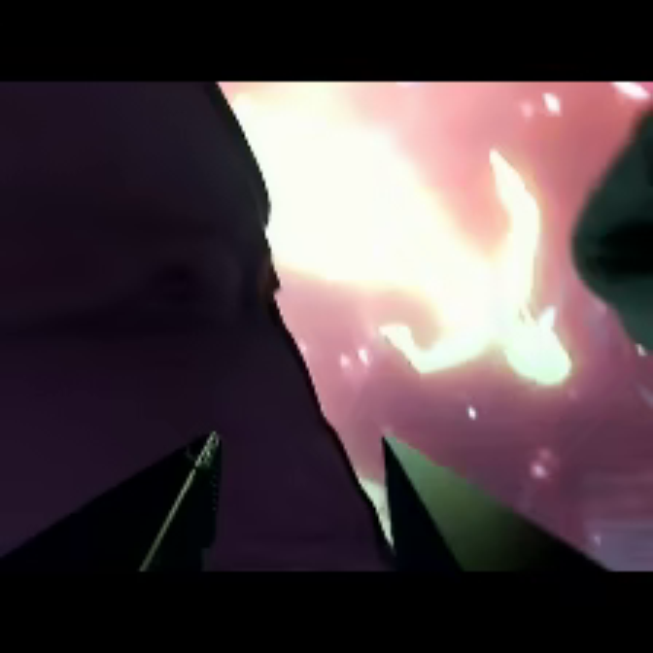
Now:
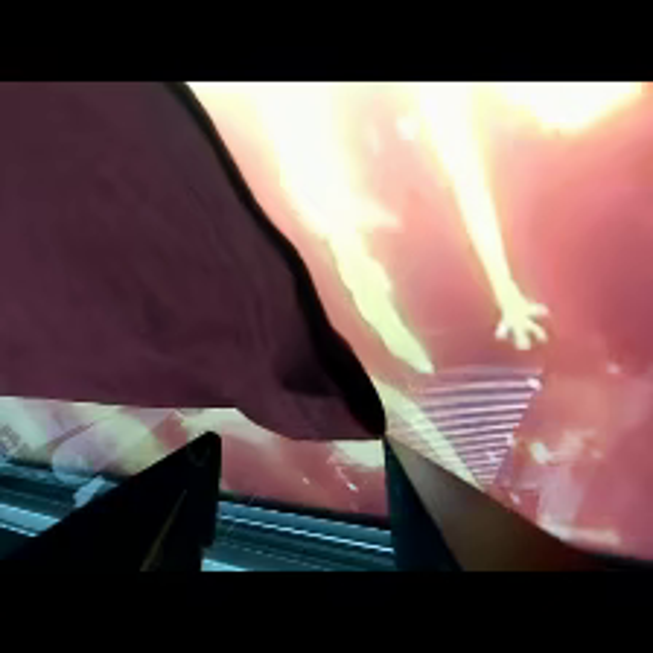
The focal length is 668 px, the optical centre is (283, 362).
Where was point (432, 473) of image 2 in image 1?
on the gripper
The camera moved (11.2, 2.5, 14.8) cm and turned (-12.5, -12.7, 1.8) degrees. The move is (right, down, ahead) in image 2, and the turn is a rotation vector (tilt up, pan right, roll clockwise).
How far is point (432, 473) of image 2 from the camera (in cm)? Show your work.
Match in image 1: it moves with the camera, so can't triangulate
Depth by eye ~ 13.9 cm
